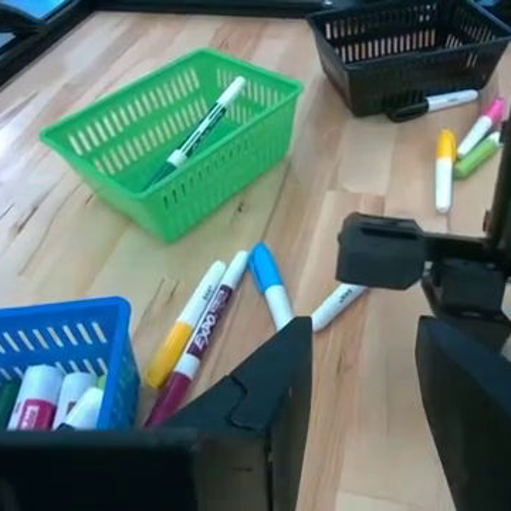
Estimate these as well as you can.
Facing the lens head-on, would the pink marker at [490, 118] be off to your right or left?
left
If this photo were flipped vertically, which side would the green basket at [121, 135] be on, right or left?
left
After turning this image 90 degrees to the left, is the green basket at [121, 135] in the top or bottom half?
bottom
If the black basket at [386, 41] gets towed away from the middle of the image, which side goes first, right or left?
right
